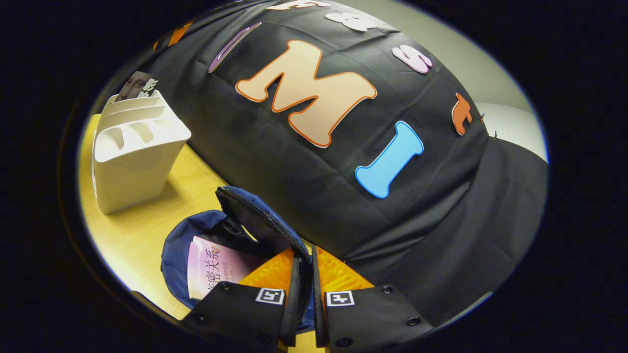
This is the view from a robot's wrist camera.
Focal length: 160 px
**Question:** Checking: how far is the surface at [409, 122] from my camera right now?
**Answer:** Close to 44.0 cm.

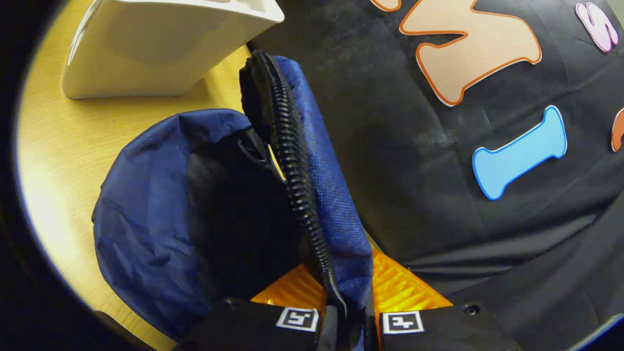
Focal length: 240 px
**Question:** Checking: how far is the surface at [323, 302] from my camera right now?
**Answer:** Close to 8.1 cm.

